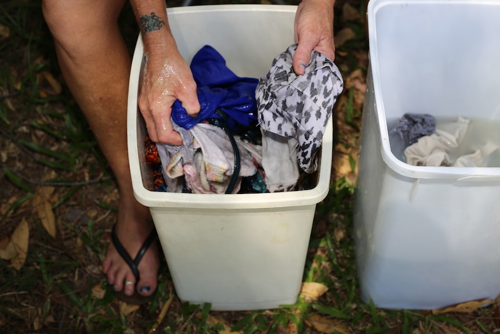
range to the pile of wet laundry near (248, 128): 120.1 centimetres
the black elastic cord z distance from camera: 112.9 centimetres
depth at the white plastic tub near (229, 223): 109.4 centimetres
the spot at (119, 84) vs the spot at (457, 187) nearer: the spot at (457, 187)
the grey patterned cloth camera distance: 108.1 centimetres
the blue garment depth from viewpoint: 116.3 centimetres
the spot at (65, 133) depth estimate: 152.5 centimetres
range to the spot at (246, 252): 115.7 centimetres
